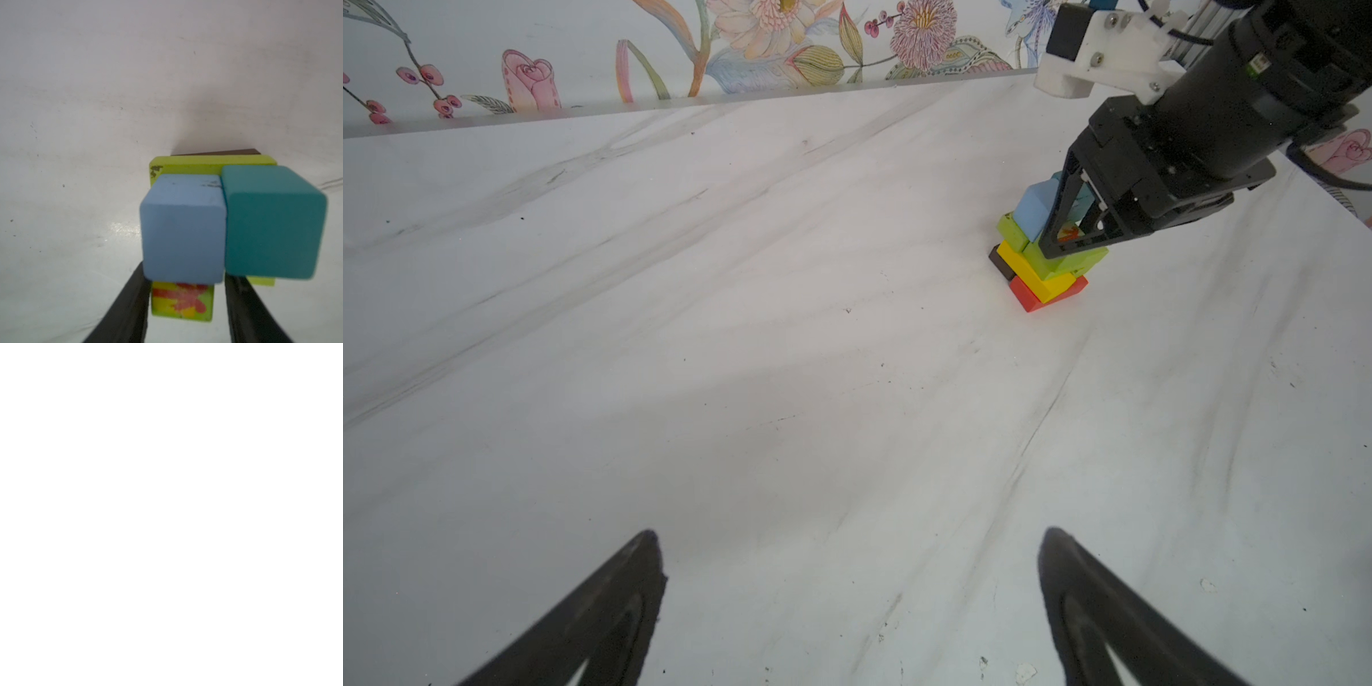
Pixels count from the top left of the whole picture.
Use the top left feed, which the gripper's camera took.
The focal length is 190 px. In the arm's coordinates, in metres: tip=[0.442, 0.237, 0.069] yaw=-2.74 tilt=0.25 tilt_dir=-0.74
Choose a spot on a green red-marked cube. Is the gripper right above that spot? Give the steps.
Green red-marked cube: at (182, 302)
Where the gripper would land: (184, 272)
Offset right in the picture ≈ 0.000 m
Offset up in the picture ≈ -0.007 m
Picture right, in the arm's axes = (cos(yaw), sin(yaw)) = (cos(-2.74), sin(-2.74)) = (-0.920, -0.391)
Picture up, in the arm's axes = (-sin(yaw), cos(yaw)) = (0.391, -0.920)
Move = offset right × picture right + offset up × picture up = 0.000 × (-0.920, -0.391) + (-0.007) × (0.391, -0.920) = (-0.003, 0.006) m
Goal = tip + move = (0.442, 0.237) + (-0.003, 0.006) = (0.439, 0.243) m
Length of the move = √((-0.003)² + 0.006²) = 0.007 m
Lined up (within 0.02 m)? 0.007 < 0.02, so yes
